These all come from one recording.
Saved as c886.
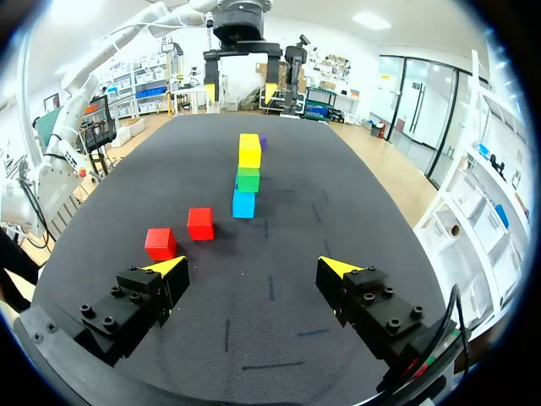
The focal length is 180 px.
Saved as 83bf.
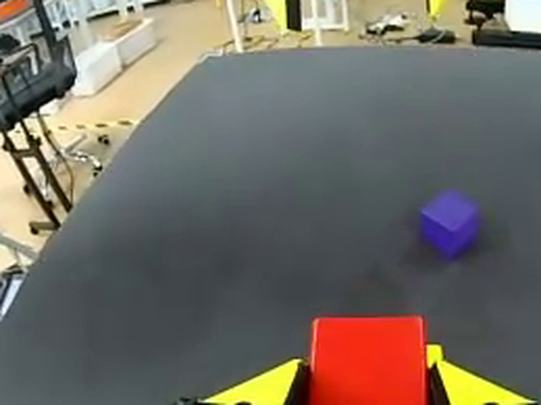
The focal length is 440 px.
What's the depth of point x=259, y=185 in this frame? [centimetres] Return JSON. {"result_cm": 39.5}
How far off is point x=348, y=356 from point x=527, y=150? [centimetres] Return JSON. {"result_cm": 33.7}
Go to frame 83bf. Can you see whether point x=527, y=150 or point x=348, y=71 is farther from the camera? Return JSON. {"result": "point x=348, y=71"}
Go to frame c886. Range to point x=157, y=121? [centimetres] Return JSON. {"result_cm": 304.6}
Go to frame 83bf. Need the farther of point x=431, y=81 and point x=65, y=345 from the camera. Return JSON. {"result": "point x=431, y=81"}
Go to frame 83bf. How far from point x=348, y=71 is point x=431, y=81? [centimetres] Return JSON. {"result_cm": 10.7}
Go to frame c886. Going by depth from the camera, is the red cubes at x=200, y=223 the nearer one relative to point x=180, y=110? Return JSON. {"result": true}
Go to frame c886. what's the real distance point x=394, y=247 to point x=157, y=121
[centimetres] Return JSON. {"result_cm": 402.2}
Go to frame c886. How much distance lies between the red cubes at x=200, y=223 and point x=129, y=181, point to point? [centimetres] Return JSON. {"result_cm": 23.8}
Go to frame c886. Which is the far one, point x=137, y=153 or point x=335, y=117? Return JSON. {"result": "point x=335, y=117"}
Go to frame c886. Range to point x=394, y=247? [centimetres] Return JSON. {"result_cm": 22.3}
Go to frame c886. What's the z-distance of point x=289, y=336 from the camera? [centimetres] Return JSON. {"result_cm": 13.6}
